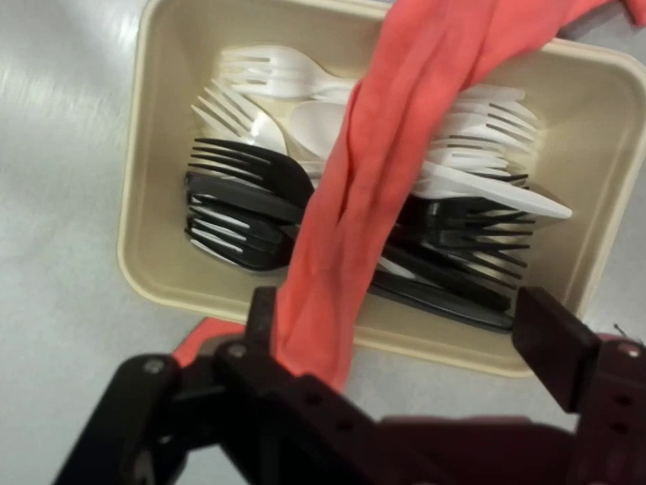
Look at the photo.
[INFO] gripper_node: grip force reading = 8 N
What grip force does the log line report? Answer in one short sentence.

The log line reports a grip force of 8 N.

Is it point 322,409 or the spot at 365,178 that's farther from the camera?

The spot at 365,178 is the farther one.

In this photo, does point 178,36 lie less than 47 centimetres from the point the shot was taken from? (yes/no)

yes

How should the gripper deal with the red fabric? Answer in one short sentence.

Pinch a fold of it and lift slowly so it doesn't drag anything along.

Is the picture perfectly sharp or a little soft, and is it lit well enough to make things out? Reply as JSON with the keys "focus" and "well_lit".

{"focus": "a little soft", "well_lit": true}

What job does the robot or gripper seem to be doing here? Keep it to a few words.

Moving a red cloth

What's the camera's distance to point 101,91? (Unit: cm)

About 26.3 centimetres.

